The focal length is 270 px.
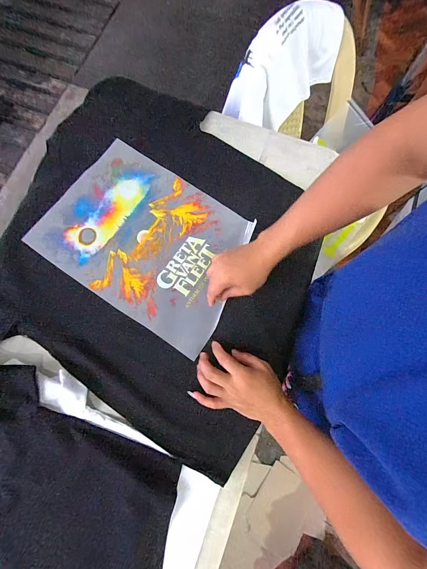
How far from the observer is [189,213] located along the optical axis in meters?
0.572

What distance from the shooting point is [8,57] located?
5.877 feet

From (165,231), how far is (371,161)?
37.6cm

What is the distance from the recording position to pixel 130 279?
533 mm

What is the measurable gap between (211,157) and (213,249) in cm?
22.3

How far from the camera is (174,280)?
533 mm

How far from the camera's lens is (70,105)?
1.576m

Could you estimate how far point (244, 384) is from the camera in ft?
1.399

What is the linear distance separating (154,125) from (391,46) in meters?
2.252

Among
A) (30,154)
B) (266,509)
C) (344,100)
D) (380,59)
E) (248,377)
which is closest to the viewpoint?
(248,377)

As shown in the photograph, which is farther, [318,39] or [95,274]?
[318,39]

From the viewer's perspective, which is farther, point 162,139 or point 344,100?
point 344,100

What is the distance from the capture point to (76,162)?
2.023 feet

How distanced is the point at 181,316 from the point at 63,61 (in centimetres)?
221.1

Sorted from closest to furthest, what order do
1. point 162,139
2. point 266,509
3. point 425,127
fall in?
point 425,127 → point 162,139 → point 266,509

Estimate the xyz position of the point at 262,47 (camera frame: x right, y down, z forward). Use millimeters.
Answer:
(113, -551, 635)

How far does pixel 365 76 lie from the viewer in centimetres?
176.2

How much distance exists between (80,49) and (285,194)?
91.14 inches

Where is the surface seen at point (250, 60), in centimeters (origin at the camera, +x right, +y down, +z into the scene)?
(8.5, -51.6, 62.9)

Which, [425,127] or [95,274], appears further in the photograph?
[95,274]

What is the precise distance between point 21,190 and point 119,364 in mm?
1484

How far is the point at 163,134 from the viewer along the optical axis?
61.0cm

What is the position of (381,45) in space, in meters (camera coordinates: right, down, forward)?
(1.133, -1.617, 1.845)
